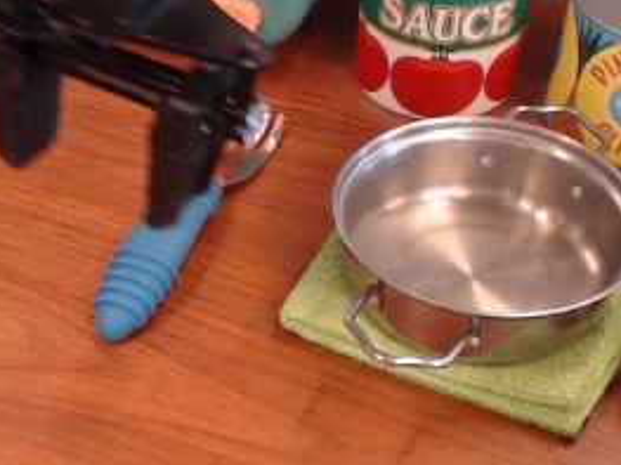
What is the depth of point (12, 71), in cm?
43.2
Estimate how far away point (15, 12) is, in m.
0.43
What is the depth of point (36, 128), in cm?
46.0
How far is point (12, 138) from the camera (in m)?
0.45
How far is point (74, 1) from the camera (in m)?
0.40
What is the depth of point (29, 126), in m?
0.46
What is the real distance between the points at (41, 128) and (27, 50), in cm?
3.7
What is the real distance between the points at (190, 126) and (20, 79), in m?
0.06
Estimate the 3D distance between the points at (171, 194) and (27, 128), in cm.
5.7
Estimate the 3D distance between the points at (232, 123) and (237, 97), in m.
0.008
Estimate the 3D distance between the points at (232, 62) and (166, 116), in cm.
2.6
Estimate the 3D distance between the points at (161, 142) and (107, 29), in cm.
3.6
